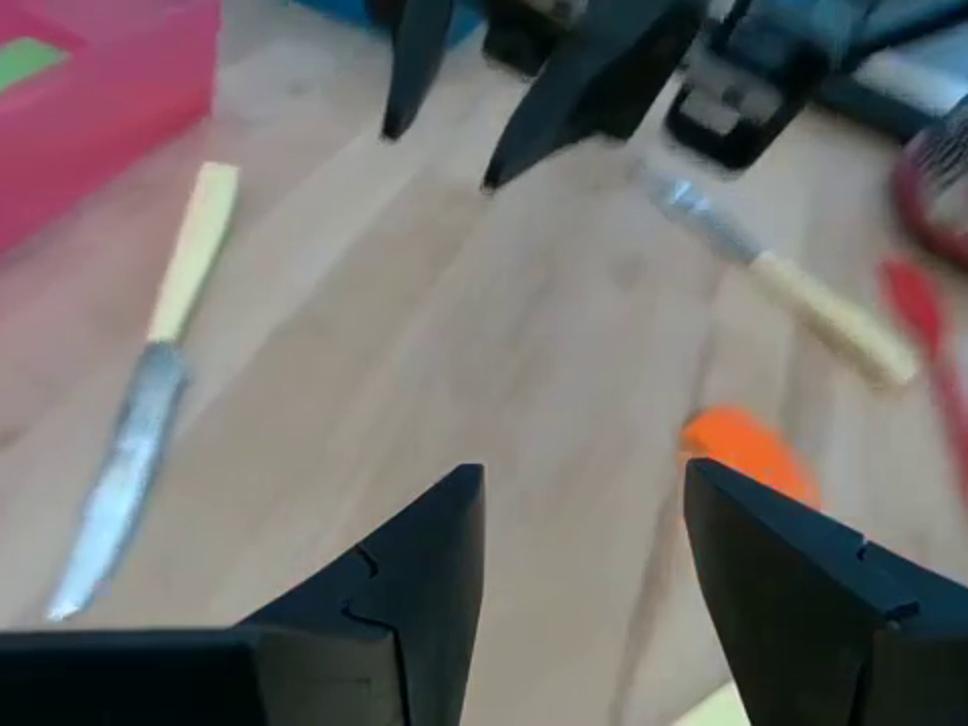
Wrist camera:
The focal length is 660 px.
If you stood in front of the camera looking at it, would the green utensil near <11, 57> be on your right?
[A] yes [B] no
[A] yes
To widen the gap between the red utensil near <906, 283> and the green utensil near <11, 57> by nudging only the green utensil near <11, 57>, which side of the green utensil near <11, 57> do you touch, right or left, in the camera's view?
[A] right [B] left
[A] right
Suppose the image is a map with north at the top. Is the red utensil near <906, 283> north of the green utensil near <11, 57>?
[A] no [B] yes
[A] no
